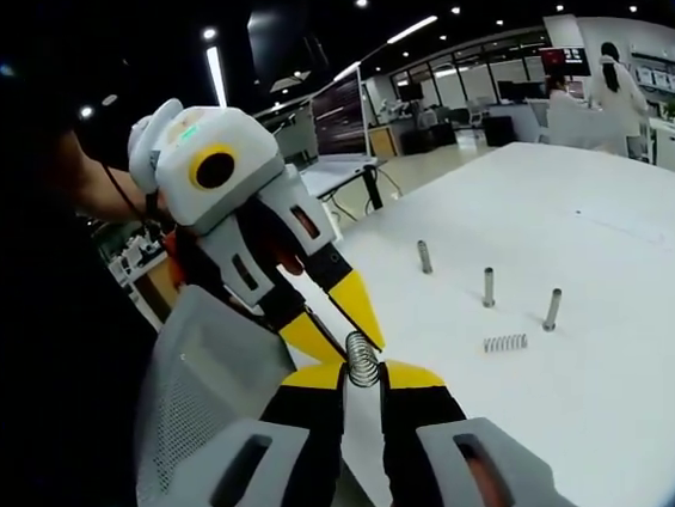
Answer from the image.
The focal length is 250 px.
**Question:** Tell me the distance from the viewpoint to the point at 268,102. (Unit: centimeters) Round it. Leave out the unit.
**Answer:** 514

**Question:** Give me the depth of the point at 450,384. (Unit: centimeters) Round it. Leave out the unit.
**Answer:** 22

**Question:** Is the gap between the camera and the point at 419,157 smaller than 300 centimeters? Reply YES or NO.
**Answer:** NO

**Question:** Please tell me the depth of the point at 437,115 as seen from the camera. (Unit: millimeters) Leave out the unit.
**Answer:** 4469

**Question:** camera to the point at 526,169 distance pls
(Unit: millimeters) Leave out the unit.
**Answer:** 597

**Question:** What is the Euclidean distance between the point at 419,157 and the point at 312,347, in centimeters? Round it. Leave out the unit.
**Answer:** 488

